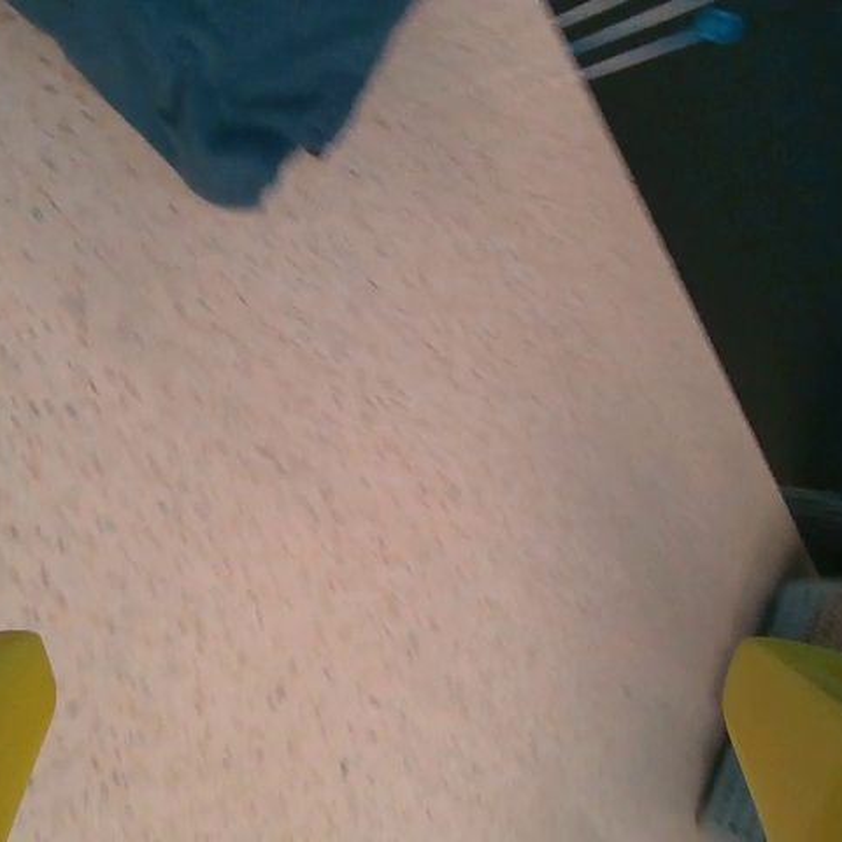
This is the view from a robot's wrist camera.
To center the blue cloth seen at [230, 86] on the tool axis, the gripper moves 6.0 centimeters to the left and 6.8 centimeters up.
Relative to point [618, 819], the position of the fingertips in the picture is higher.
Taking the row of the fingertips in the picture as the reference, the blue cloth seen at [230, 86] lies above it.
